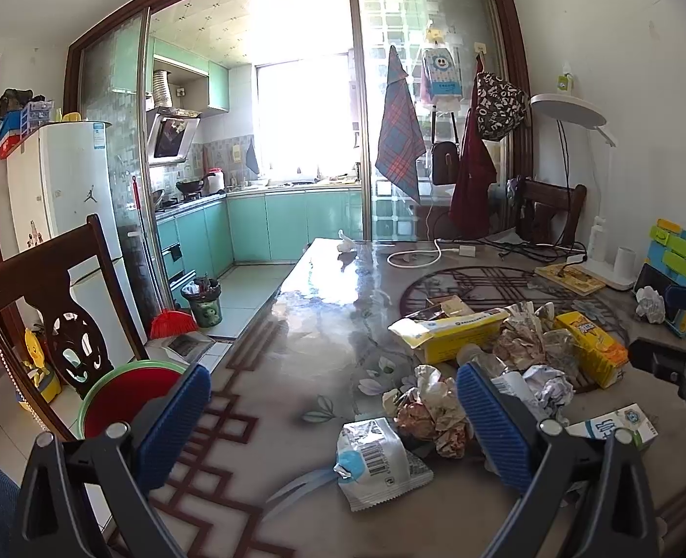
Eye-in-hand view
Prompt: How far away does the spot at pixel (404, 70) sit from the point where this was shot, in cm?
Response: From where the picture was taken, the spot at pixel (404, 70) is about 104.6 cm away.

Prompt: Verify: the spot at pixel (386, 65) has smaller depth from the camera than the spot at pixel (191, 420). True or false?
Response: false

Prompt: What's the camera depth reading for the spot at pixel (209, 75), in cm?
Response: Relative to the camera, the spot at pixel (209, 75) sits at a depth of 238.5 cm.

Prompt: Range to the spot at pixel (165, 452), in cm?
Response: The spot at pixel (165, 452) has a depth from the camera of 6.6 cm.

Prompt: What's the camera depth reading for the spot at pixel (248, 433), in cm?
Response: Along the camera's viewing axis, the spot at pixel (248, 433) is 25.4 cm out.

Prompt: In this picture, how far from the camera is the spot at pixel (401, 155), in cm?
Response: By my estimate, the spot at pixel (401, 155) is 117.1 cm from the camera.

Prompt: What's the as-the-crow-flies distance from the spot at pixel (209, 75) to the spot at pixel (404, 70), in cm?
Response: As the crow flies, the spot at pixel (209, 75) to the spot at pixel (404, 70) is 245.9 cm.

